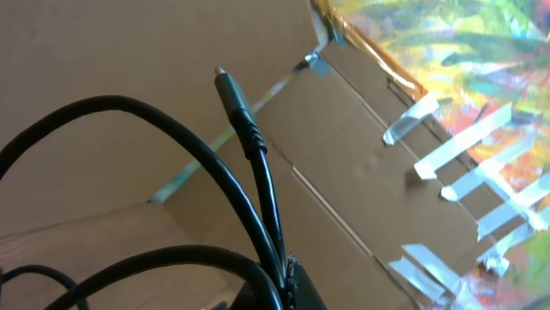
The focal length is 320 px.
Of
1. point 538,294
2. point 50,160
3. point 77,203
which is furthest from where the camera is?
point 538,294

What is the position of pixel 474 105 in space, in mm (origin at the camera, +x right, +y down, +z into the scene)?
(597, -148, 936)

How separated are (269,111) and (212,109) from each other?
271 millimetres

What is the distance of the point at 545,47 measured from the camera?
2.955 ft

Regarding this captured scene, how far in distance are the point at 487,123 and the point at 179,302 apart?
101.4 centimetres

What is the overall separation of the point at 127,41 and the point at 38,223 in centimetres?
45.6

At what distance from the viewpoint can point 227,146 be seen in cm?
108.8

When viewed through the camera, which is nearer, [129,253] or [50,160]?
[50,160]

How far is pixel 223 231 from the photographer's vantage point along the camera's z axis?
1081 millimetres

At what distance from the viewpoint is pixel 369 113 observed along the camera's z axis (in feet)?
3.25

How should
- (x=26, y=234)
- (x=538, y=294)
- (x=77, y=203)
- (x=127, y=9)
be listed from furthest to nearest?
(x=538, y=294), (x=77, y=203), (x=26, y=234), (x=127, y=9)

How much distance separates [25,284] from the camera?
0.57 m

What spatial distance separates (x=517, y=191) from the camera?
2.998 feet

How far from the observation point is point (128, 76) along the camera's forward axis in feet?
1.66

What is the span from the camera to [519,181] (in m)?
0.91

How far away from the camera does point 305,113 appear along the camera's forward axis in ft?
3.38

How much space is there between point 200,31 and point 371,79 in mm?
614

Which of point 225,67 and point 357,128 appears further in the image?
point 357,128

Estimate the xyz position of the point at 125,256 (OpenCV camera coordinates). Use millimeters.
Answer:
(-379, 258, 811)

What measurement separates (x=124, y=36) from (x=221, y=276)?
0.86 m

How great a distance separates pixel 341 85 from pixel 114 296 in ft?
2.73

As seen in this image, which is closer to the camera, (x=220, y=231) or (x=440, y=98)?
(x=440, y=98)

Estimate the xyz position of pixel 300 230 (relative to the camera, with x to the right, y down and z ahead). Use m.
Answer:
(0.083, 0.244, 1.029)
